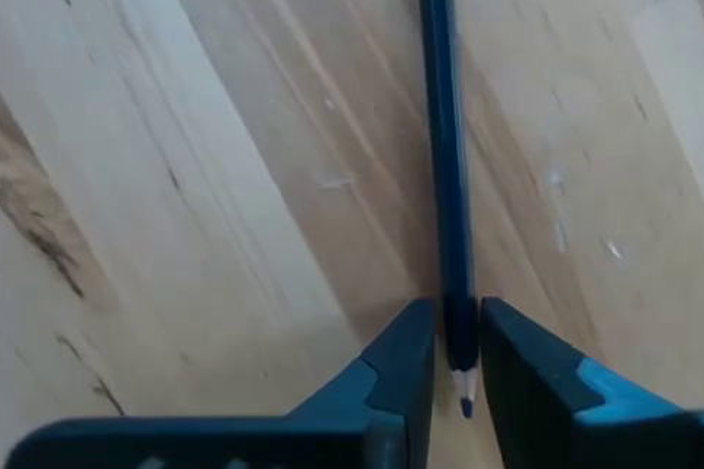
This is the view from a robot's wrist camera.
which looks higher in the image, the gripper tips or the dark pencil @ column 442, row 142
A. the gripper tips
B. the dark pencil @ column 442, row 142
B
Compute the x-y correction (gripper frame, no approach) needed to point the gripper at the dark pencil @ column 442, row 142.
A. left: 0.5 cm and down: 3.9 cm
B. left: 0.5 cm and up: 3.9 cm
B
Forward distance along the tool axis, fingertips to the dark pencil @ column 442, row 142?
0.7 cm
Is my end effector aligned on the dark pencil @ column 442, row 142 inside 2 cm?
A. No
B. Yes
A
